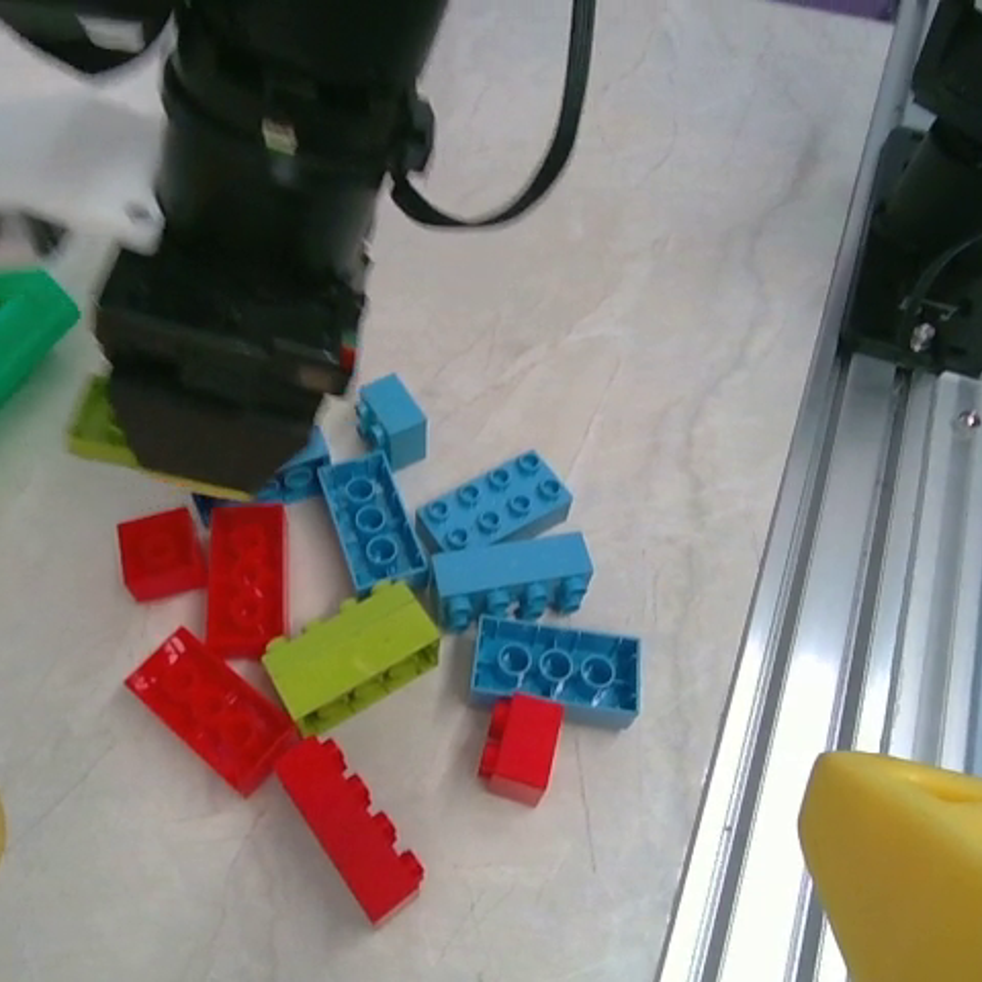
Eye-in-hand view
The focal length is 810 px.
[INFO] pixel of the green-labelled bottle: Not in this picture.
[INFO] the bricks at (350, 655) L/R of the fingertips: Left.
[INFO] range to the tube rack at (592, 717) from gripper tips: Not found.
